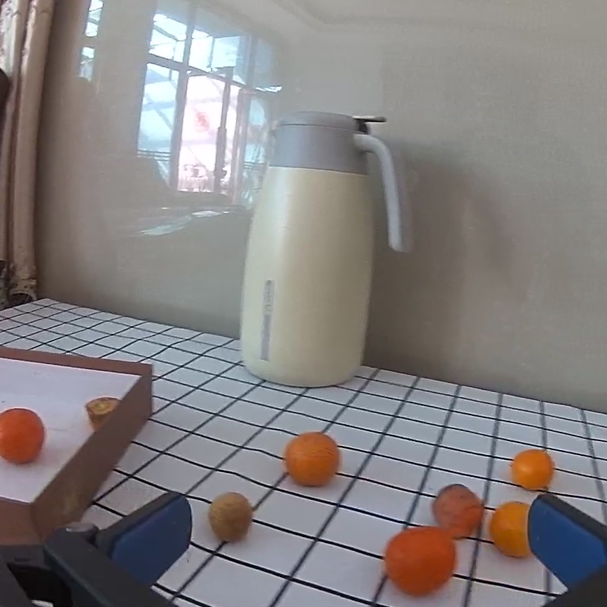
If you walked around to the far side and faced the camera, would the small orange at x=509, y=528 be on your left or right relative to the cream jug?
left
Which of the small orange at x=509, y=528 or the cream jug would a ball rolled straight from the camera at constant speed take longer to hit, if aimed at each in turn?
the cream jug
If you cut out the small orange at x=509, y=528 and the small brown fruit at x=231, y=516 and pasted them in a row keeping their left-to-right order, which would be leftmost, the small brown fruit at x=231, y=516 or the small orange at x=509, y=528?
the small brown fruit
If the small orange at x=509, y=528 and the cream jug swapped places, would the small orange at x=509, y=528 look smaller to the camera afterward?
yes
